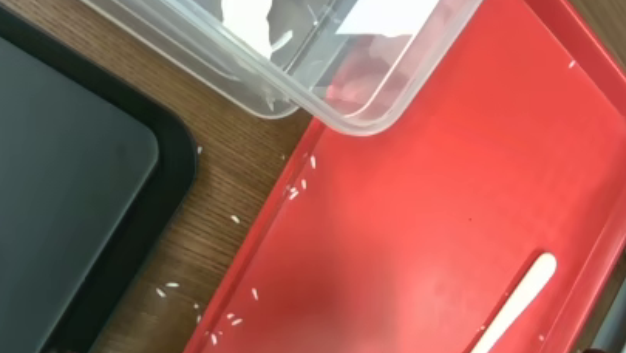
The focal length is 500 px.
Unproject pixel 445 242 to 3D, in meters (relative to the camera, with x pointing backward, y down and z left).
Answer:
(-0.334, 0.044, -0.090)

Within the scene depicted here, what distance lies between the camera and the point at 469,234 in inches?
13.45

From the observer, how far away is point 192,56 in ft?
0.805

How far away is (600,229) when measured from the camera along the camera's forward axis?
0.404 meters

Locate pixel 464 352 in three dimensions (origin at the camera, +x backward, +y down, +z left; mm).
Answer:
(-358, 129, -111)

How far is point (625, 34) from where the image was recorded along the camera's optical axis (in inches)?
14.95

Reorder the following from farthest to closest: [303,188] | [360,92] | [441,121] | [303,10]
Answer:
[441,121] > [303,188] > [303,10] > [360,92]

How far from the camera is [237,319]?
0.910 feet

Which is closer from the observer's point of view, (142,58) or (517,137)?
(142,58)

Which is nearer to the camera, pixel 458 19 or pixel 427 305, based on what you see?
pixel 458 19

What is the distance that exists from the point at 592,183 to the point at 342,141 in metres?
0.230

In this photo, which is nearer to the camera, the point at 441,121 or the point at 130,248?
the point at 130,248

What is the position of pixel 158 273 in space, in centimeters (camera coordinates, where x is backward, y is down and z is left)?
(-25.7, 5.0, 7.9)

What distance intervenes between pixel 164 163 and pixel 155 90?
1.37 inches

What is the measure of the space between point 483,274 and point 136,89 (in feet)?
0.850

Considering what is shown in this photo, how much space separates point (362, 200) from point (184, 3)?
0.176 metres

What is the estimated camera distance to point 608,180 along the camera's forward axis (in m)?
0.397

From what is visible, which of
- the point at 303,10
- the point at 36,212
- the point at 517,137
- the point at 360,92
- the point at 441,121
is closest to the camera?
the point at 360,92

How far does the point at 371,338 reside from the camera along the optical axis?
320 millimetres

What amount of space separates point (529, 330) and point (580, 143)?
0.497 ft

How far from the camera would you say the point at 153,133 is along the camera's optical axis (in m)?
0.244

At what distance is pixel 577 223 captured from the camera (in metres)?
0.390

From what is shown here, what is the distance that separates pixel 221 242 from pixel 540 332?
278mm
